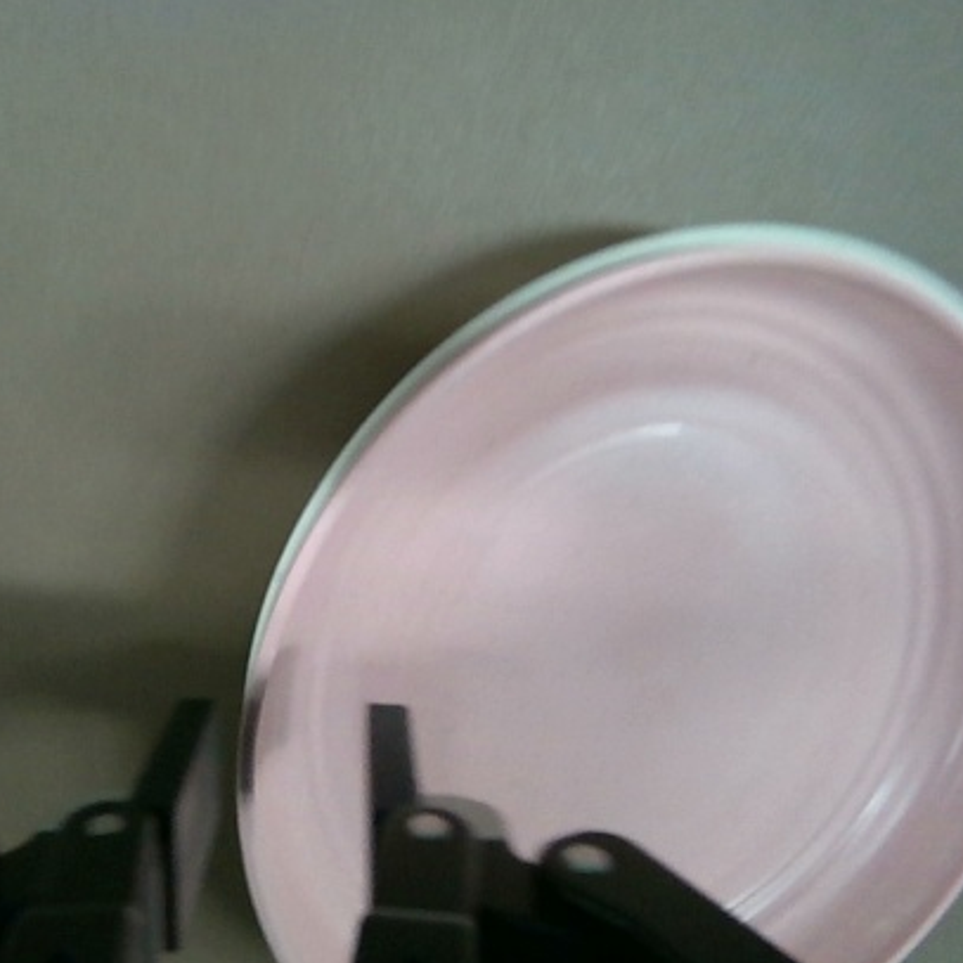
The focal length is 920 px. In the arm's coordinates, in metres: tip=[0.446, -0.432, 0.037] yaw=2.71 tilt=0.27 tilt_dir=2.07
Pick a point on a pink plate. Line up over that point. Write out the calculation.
Pink plate: pixel (696, 550)
Spot straight below the gripper: (283, 762)
Error right in the picture ~ 0.086 m
Error up in the picture ~ 0.032 m
Picture right, in the arm's axes = (cos(yaw), sin(yaw)) = (cos(2.71), sin(2.71)) = (-0.908, 0.418)
Picture up, in the arm's axes = (-sin(yaw), cos(yaw)) = (-0.418, -0.908)
Move = error right * picture right + error up * picture up = 0.086 * (-0.908, 0.418) + 0.032 * (-0.418, -0.908) = (-0.091, 0.007) m
New position = tip + move = (0.446, -0.432) + (-0.091, 0.007) = (0.355, -0.425) m
Distance to move = sqrt((-0.091)**2 + 0.007**2) = 0.091 m
Lined up before moving (within 0.02 m)? 0.091 >= 0.02, so no
